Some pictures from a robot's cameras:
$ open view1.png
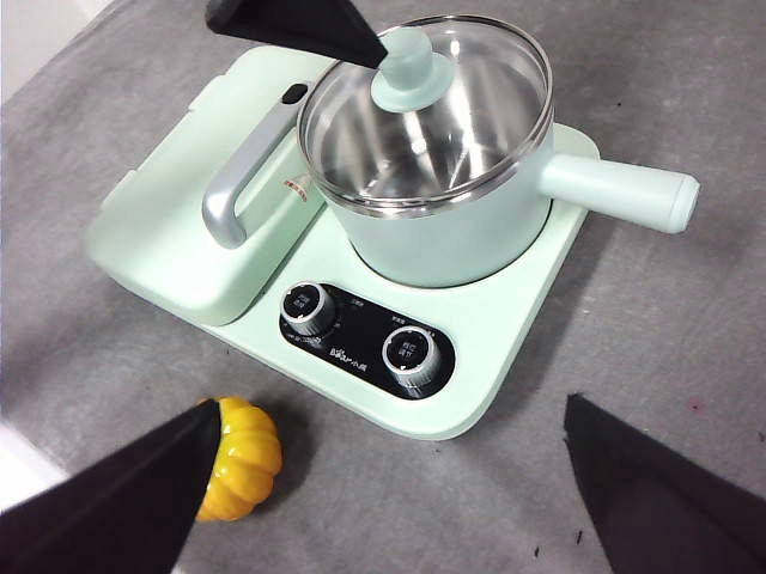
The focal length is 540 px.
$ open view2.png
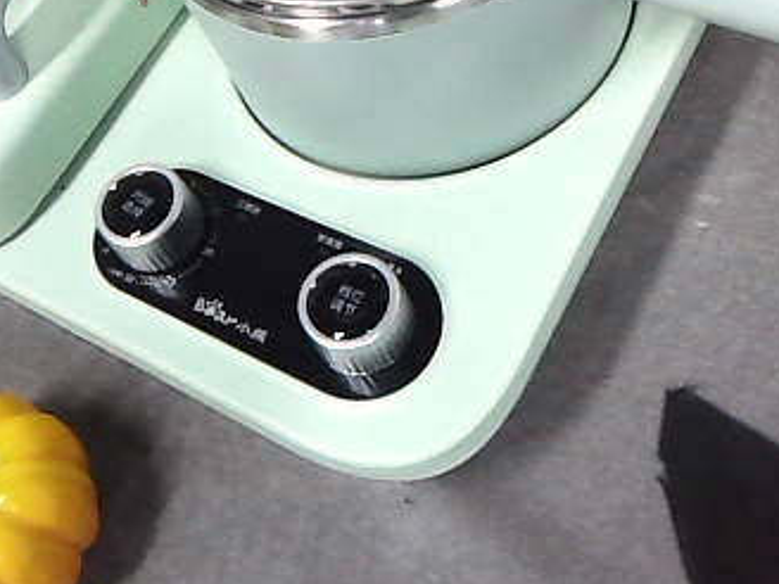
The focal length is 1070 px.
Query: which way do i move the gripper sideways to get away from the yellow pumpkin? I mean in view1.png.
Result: right
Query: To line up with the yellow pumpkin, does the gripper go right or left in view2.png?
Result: left
